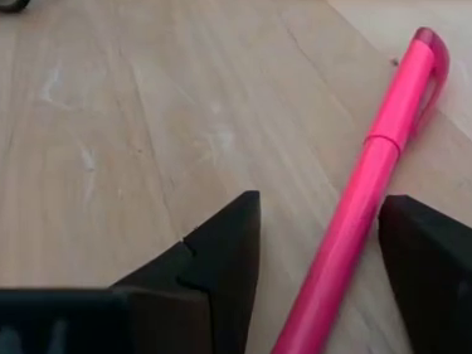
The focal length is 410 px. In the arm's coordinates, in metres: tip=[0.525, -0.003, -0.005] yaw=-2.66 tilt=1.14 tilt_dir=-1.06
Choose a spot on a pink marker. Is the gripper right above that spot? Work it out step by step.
Pink marker: at (380, 146)
Going straight down, the gripper lands at: (320, 204)
Offset right in the image ≈ 0.018 m
Offset up in the image ≈ 0.012 m
Image right, in the arm's axes = (cos(yaw), sin(yaw)) = (cos(-2.66), sin(-2.66)) = (-0.886, -0.463)
Image up, in the arm's axes = (-sin(yaw), cos(yaw)) = (0.463, -0.886)
Move = offset right × image right + offset up × image up = 0.018 × (-0.886, -0.463) + 0.012 × (0.463, -0.886) = (-0.010, -0.019) m
Target = tip + move = (0.525, -0.003) + (-0.010, -0.019) = (0.515, -0.022) m
Distance to move = √((-0.010)² + (-0.019)²) = 0.021 m
Lined up (within 0.02 m)? 0.021 ≥ 0.02, so no
